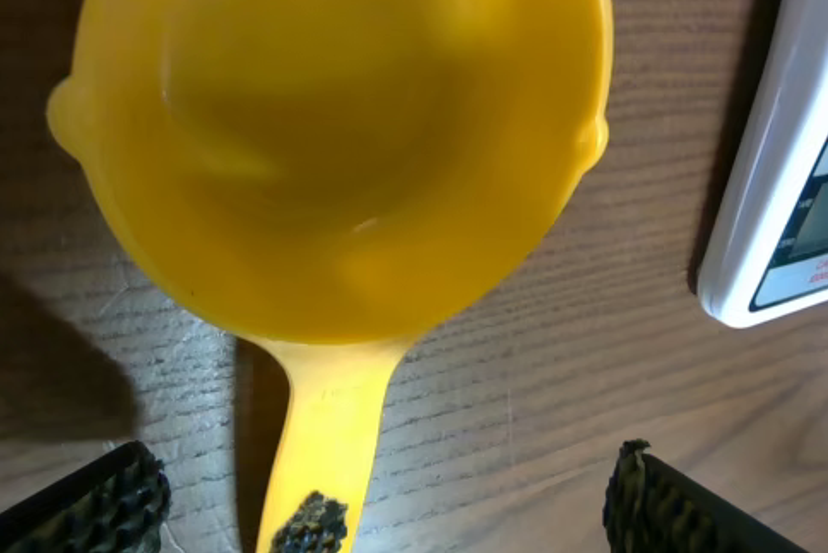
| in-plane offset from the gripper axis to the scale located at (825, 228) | right: 11.0 centimeters, then up: 2.4 centimeters |
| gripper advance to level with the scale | 6.2 centimeters |
